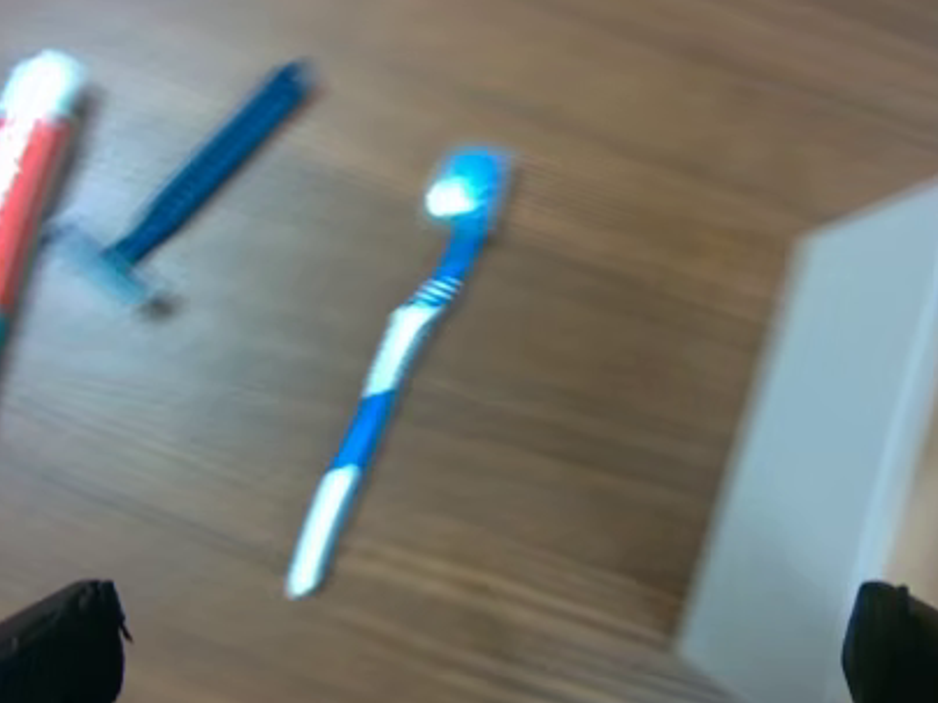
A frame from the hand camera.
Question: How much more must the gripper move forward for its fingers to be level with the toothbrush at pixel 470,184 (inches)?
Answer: 9 inches.

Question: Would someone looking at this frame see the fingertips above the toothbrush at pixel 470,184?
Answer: No.

